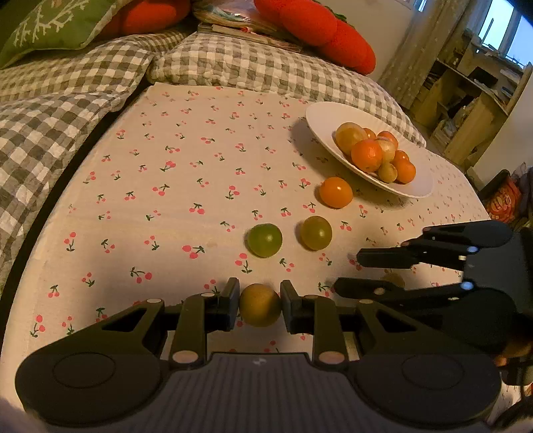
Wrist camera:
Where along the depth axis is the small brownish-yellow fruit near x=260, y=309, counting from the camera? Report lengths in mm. 136
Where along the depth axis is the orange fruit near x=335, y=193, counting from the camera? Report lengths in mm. 245
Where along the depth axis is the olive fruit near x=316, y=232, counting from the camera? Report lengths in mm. 208
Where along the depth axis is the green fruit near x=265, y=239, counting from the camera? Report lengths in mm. 193
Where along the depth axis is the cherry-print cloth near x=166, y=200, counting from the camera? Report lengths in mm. 214
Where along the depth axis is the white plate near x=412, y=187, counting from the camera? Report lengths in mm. 282
